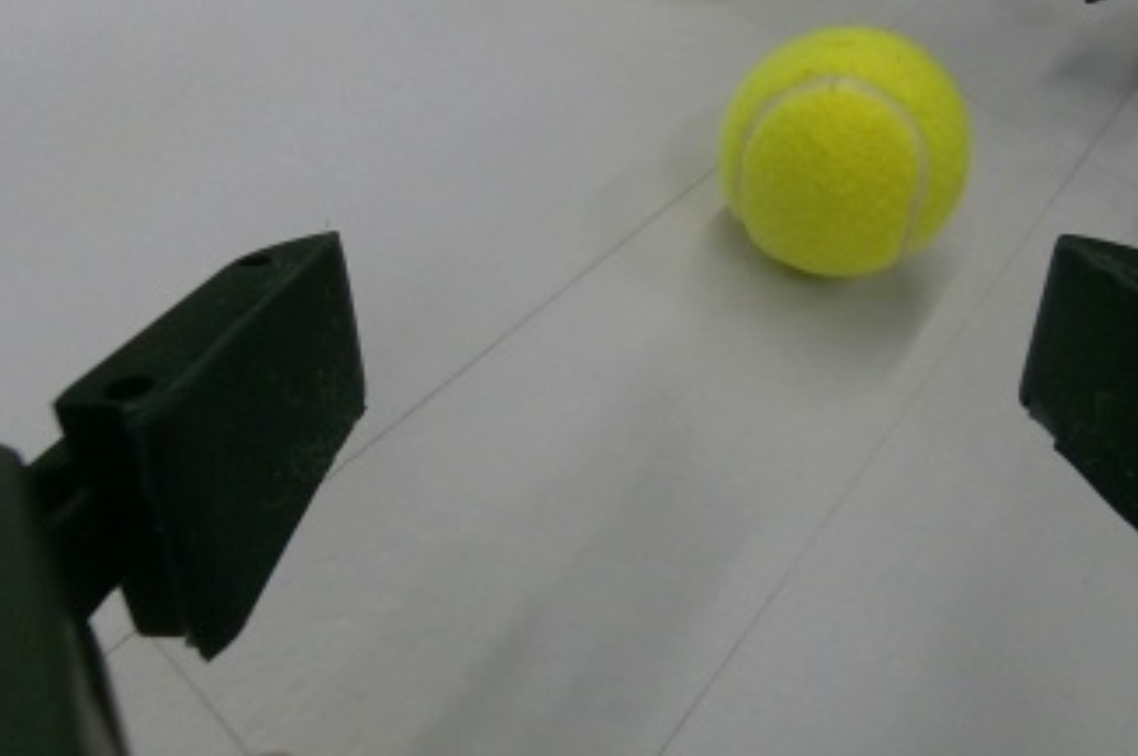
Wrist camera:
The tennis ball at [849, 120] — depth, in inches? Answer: Approximately 7.0 in
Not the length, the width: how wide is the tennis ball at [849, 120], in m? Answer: Approximately 0.061 m
